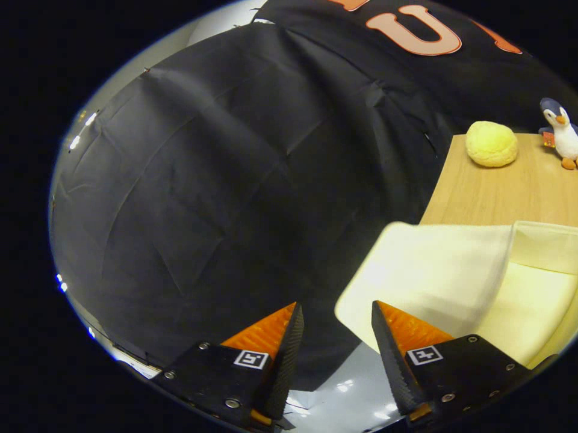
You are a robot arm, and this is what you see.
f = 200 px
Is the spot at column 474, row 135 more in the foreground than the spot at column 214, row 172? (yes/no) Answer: yes
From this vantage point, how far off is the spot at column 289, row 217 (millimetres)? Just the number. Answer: 721
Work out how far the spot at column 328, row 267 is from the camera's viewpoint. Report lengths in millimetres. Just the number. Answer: 812
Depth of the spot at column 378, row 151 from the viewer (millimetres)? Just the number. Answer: 833
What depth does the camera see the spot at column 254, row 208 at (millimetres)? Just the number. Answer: 672
